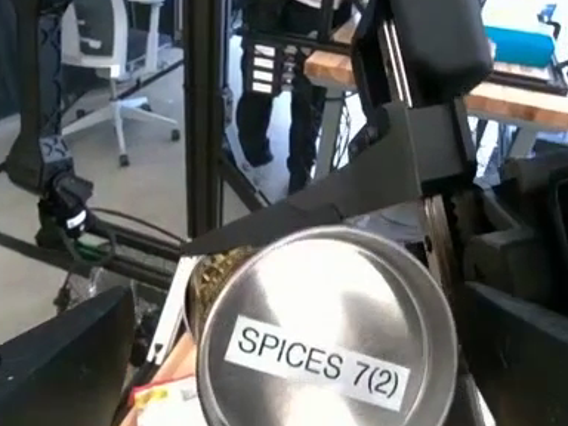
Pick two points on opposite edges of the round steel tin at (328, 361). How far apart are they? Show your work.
Physical span: about 4.7 cm
Edges: (198, 361), (456, 361)
Span in the image = 456 - 198 = 258 px
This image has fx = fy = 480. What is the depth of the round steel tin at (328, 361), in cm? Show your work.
Depth = focal length * physical span / span in the image = 480 * 4.7 / 258 = 8.7 cm
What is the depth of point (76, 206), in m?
0.67
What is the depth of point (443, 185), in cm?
14.2
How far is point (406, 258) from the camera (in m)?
0.09
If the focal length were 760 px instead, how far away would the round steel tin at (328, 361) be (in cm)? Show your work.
Depth = focal length * physical span / span in the image = 760 * 4.7 / 258 = 13.8 cm
